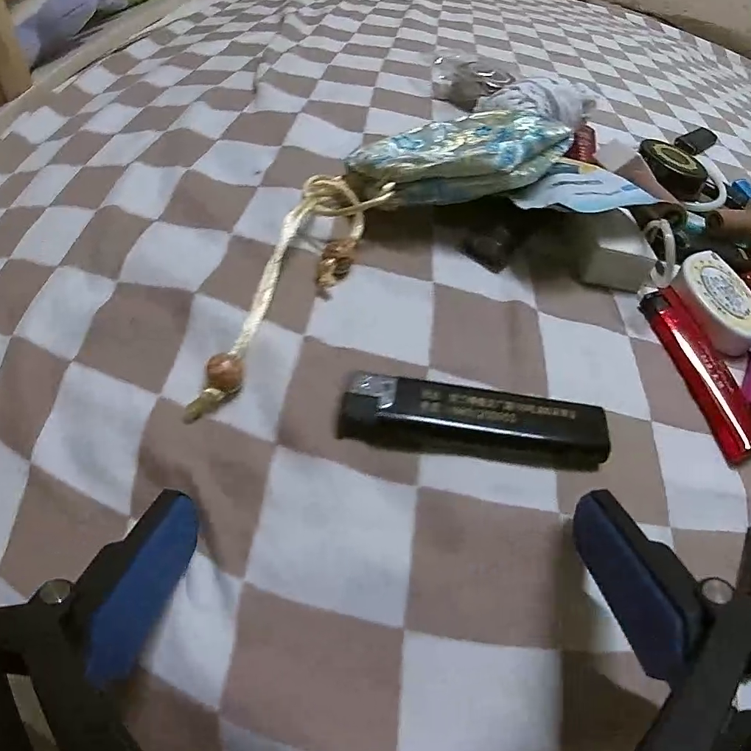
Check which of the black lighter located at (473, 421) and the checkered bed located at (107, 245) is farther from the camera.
The checkered bed is further away.
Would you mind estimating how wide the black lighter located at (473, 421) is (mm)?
That'd be about 19 mm.
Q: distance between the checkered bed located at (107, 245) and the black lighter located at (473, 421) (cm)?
That's roughly 16.0 cm.
